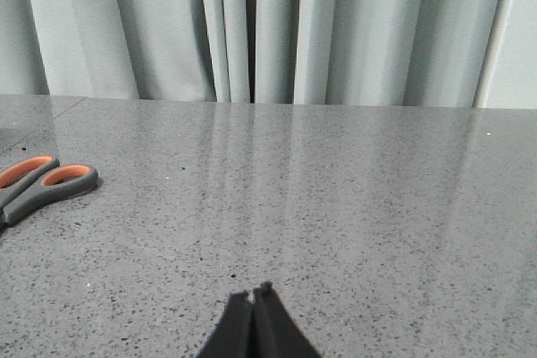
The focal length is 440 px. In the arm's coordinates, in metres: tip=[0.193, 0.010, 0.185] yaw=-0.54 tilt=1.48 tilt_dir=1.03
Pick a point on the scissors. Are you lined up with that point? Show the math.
Scissors: pixel (28, 191)
Spot straight below the gripper: below the image
Gap right in the image ~ -0.173 m
Gap up in the image ~ 0.222 m
Image right, in the arm's axes = (cos(yaw), sin(yaw)) = (cos(-0.54), sin(-0.54)) = (0.858, -0.514)
Image up, in the arm's axes = (-sin(yaw), cos(yaw)) = (0.514, 0.858)
Move = gap right * image right + gap up * image up = -0.173 * (0.858, -0.514) + 0.222 * (0.514, 0.858) = (-0.034, 0.279) m
New position = tip + move = (0.193, 0.010) + (-0.034, 0.279) = (0.159, 0.289) m
Distance to move = sqrt((-0.034)**2 + 0.279**2) = 0.281 m
Lined up (within 0.02 m)? 0.281 >= 0.02, so no
